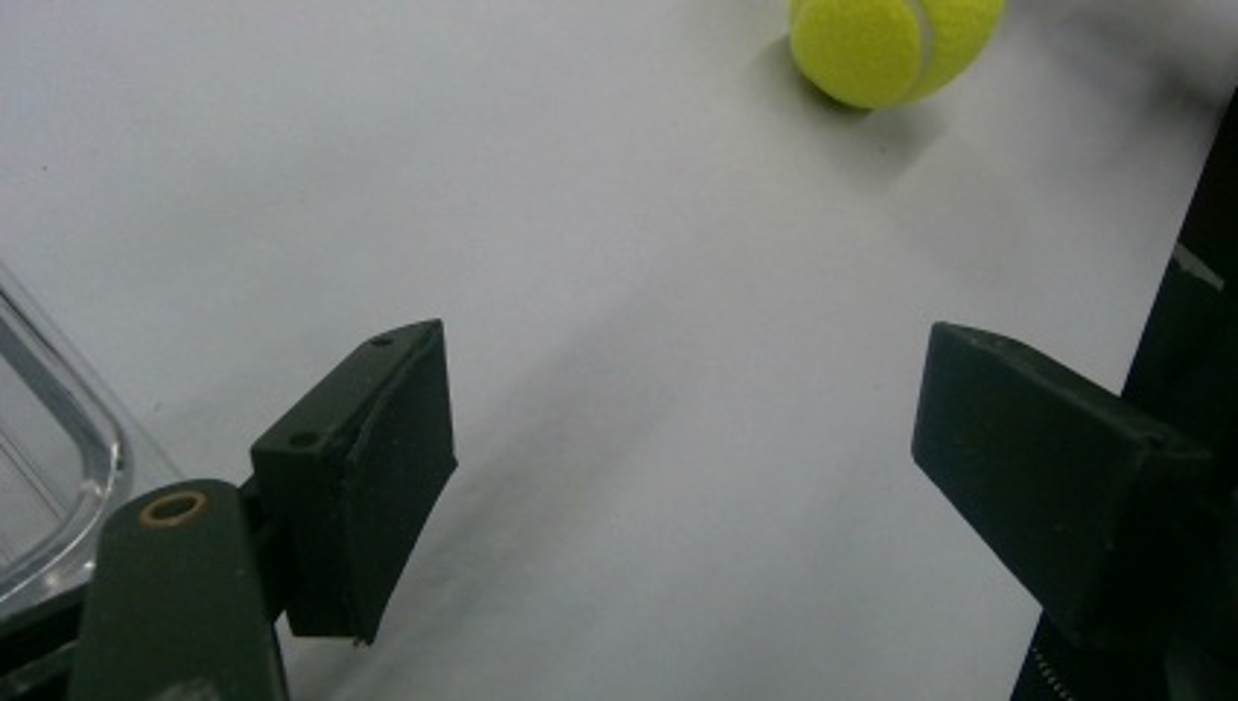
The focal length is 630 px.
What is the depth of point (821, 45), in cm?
20.4
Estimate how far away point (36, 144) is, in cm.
14.4
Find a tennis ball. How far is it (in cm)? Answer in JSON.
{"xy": [880, 51], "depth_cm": 19.4}
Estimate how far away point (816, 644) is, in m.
0.15
